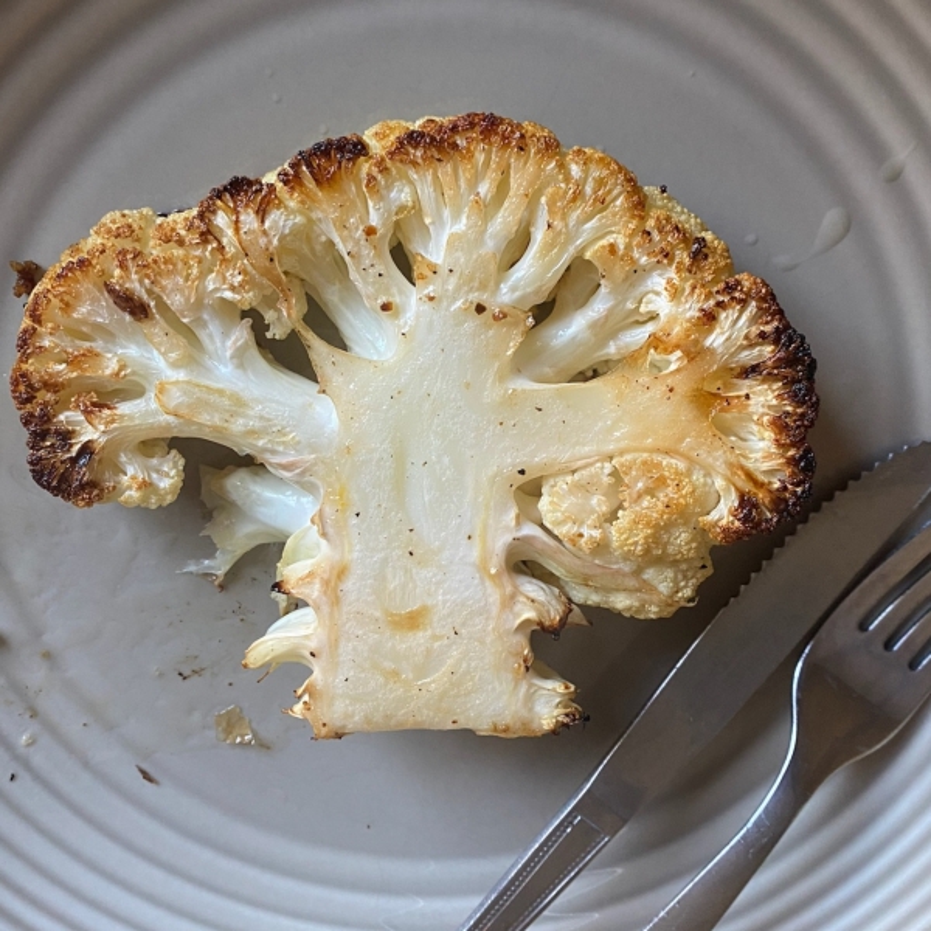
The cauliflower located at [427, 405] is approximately 153 millimetres in width.
